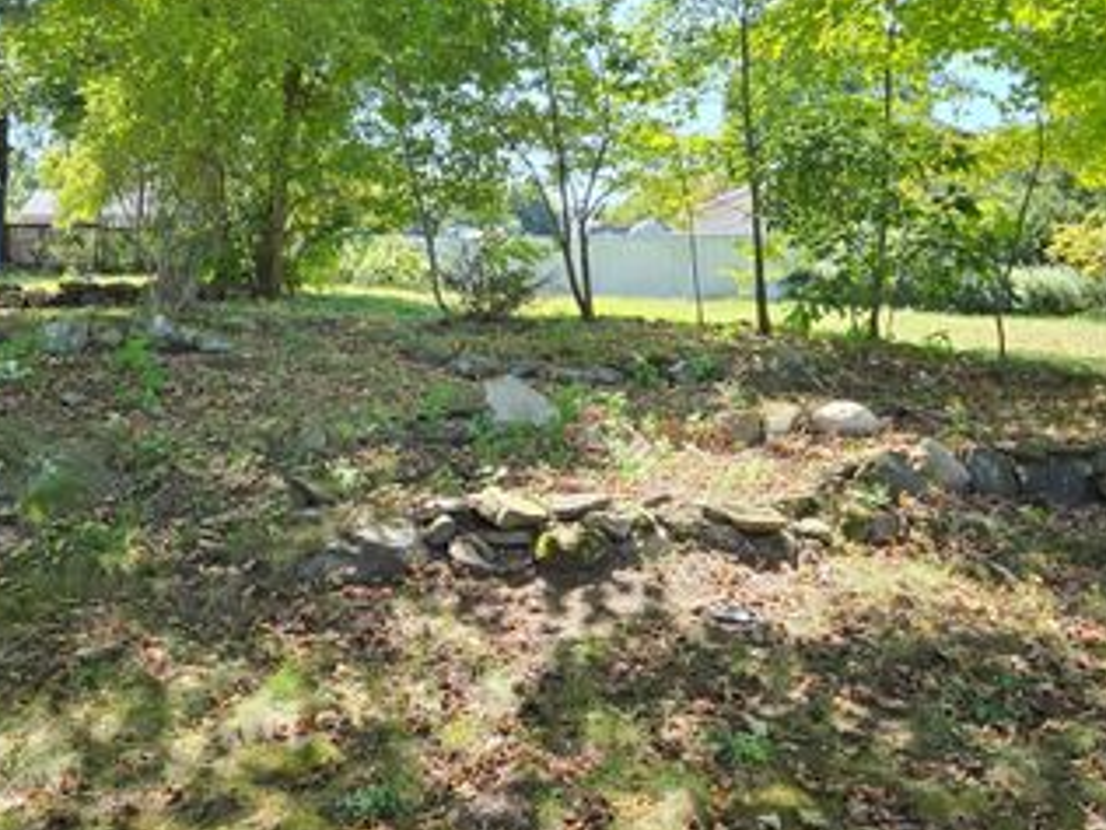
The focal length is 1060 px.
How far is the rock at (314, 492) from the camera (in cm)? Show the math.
Opposite edges: (286, 476), (335, 504)
Physical size ≈ 24.4 cm
Apparent size = sqrt((335 - 286)^2 + (504 - 476)^2) = 56 px
Depth = focal length * physical size / apparent size = 1060 * 24.4 / 56 = 461.9 cm
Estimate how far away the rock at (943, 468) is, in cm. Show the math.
Opposite edges: (920, 442), (965, 492)
Physical size ≈ 32.5 cm
Apparent size = sqrt((965 - 920)^2 + (492 - 442)^2) = 67 px
Depth = focal length * physical size / apparent size = 1060 * 32.5 / 67 = 514.2 cm
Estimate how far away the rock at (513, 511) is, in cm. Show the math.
Opposite edges: (467, 503), (549, 517)
Physical size ≈ 32.9 cm
Apparent size = sqrt((549 - 467)^2 + (517 - 503)^2) = 83 px
Depth = focal length * physical size / apparent size = 1060 * 32.9 / 83 = 420.2 cm
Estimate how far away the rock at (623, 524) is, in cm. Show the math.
Opposite edges: (586, 524), (654, 525)
Physical size ≈ 26.8 cm
Apparent size = sqrt((654 - 586)^2 + (525 - 524)^2) = 68 px
Depth = focal length * physical size / apparent size = 1060 * 26.8 / 68 = 417.8 cm
